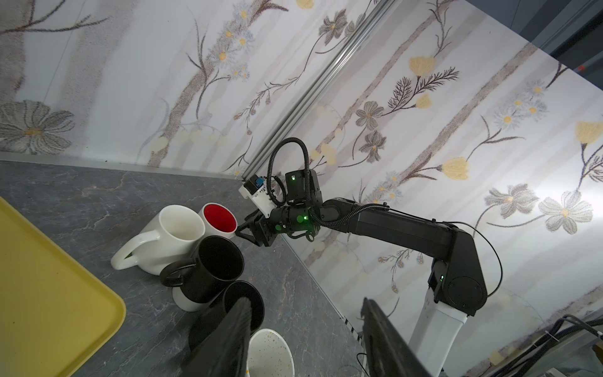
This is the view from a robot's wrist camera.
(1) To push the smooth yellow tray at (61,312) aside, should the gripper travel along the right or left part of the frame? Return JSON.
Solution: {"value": "left"}
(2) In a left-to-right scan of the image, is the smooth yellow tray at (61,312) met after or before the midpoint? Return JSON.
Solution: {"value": "before"}
